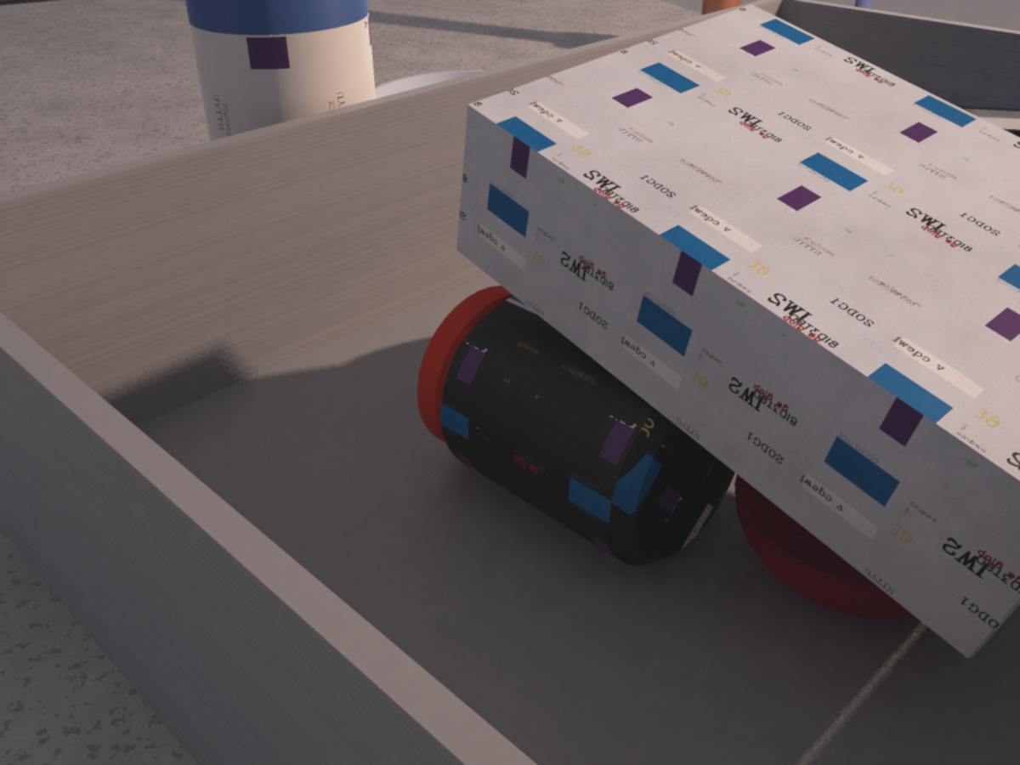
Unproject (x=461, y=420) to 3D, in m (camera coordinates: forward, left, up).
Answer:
(0.369, 0.018, -0.014)

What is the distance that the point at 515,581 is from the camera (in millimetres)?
358

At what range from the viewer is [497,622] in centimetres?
34.1

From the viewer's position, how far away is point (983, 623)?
0.832ft

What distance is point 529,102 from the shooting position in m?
0.329

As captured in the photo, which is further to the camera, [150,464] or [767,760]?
[767,760]

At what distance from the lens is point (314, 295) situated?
0.491m

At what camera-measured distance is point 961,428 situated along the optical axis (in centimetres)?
23.8

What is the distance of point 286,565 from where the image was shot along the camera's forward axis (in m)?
0.196

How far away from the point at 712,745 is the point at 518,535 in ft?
0.373

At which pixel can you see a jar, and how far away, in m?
(564,431), 0.336 m

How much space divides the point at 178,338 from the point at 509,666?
0.740 ft

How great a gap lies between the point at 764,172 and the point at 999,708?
7.35 inches

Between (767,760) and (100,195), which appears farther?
(100,195)

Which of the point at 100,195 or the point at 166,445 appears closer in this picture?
the point at 100,195

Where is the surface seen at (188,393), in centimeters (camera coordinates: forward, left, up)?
(45.9, 15.3, -0.5)

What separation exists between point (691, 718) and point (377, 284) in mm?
296

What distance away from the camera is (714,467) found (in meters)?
0.357
